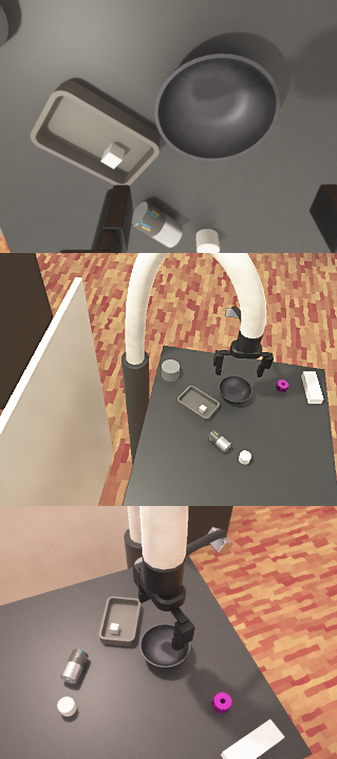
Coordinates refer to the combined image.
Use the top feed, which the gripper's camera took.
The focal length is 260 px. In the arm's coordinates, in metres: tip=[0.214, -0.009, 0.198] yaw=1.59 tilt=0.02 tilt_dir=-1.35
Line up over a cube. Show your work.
Cube: pixel (113, 156)
Going straight down, the gripper lands at: (206, 104)
Offset right in the picture ≈ -0.092 m
Offset up in the picture ≈ -0.050 m
Picture right, in the arm's axes = (cos(yaw), sin(yaw)) = (cos(1.59), sin(1.59)) = (-0.019, 1.000)
Picture up, in the arm's axes = (-sin(yaw), cos(yaw)) = (-1.000, -0.019)
Move = offset right * picture right + offset up * picture up = -0.092 * (-0.019, 1.000) + (-0.050) * (-1.000, -0.019) = (0.052, -0.091) m
Target = tip + move = (0.214, -0.009) + (0.052, -0.091) = (0.266, -0.100) m
Distance to move = sqrt(0.052^2 + (-0.091)^2) = 0.105 m
Lined up before moving (within 0.02 m)? 0.105 >= 0.02, so no
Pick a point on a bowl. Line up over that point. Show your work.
Bowl: pixel (217, 106)
Going straight down, the gripper lands at: (206, 104)
Offset right in the picture ≈ 0.010 m
Offset up in the picture ≈ -0.002 m
Picture right, in the arm's axes = (cos(yaw), sin(yaw)) = (cos(1.59), sin(1.59)) = (-0.019, 1.000)
Picture up, in the arm's axes = (-sin(yaw), cos(yaw)) = (-1.000, -0.019)
Move = offset right * picture right + offset up * picture up = 0.010 * (-0.019, 1.000) + (-0.002) * (-1.000, -0.019) = (0.002, 0.010) m
Target = tip + move = (0.214, -0.009) + (0.002, 0.010) = (0.216, 0.001) m
Distance to move = sqrt(0.002^2 + 0.010^2) = 0.010 m
Lined up before moving (within 0.02 m)? 0.010 < 0.02, so yes
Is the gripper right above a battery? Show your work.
Battery: pixel (156, 224)
Going straight down, the gripper lands at: (206, 104)
Offset right in the picture ≈ -0.051 m
Offset up in the picture ≈ -0.150 m
Picture right, in the arm's axes = (cos(yaw), sin(yaw)) = (cos(1.59), sin(1.59)) = (-0.019, 1.000)
Picture up, in the arm's axes = (-sin(yaw), cos(yaw)) = (-1.000, -0.019)
Move = offset right * picture right + offset up * picture up = -0.051 * (-0.019, 1.000) + (-0.150) * (-1.000, -0.019) = (0.151, -0.048) m
Target = tip + move = (0.214, -0.009) + (0.151, -0.048) = (0.365, -0.057) m
Distance to move = sqrt(0.151^2 + (-0.048)^2) = 0.158 m
Lined up (within 0.02 m)? 0.158 >= 0.02, so no
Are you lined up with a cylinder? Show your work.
Cylinder: pixel (207, 241)
Going straight down, the gripper lands at: (206, 104)
Offset right in the picture ≈ 0.013 m
Offset up in the picture ≈ -0.197 m
Picture right, in the arm's axes = (cos(yaw), sin(yaw)) = (cos(1.59), sin(1.59)) = (-0.019, 1.000)
Picture up, in the arm's axes = (-sin(yaw), cos(yaw)) = (-1.000, -0.019)
Move = offset right * picture right + offset up * picture up = 0.013 * (-0.019, 1.000) + (-0.197) * (-1.000, -0.019) = (0.197, 0.017) m
Target = tip + move = (0.214, -0.009) + (0.197, 0.017) = (0.411, 0.008) m
Distance to move = sqrt(0.197^2 + 0.017^2) = 0.198 m
Lined up (within 0.02 m)? 0.198 >= 0.02, so no
